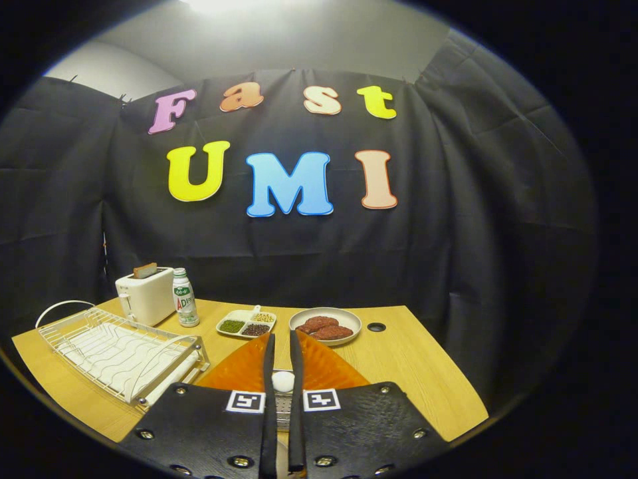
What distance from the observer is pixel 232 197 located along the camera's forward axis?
81.8 cm

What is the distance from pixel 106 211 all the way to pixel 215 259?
66.8 centimetres

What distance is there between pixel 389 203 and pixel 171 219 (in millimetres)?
941

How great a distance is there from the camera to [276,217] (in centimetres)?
84.7

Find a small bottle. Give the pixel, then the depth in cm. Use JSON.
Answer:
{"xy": [185, 299], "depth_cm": 49.1}

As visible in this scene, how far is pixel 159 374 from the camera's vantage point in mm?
196

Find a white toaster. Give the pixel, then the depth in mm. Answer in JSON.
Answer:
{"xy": [145, 296], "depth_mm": 430}

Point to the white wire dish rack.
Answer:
(121, 352)

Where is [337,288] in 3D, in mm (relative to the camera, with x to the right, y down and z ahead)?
(83, 233, 892)

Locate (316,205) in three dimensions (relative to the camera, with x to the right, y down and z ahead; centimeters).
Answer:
(-1.0, -15.4, 86.6)

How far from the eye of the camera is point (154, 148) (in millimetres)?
737

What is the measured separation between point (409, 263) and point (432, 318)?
335 mm

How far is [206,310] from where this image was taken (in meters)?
0.637

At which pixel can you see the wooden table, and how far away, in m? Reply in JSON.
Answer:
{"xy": [413, 372], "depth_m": 0.349}

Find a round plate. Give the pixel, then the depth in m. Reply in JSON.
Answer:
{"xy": [325, 325], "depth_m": 0.564}

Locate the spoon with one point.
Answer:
(284, 381)

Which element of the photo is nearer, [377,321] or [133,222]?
[377,321]

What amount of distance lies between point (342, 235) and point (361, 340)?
0.494 m

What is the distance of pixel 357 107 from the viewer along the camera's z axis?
0.869 m

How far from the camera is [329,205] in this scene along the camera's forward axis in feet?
2.861

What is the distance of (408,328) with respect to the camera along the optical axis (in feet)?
1.818

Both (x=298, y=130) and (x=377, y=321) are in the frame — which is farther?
(x=298, y=130)
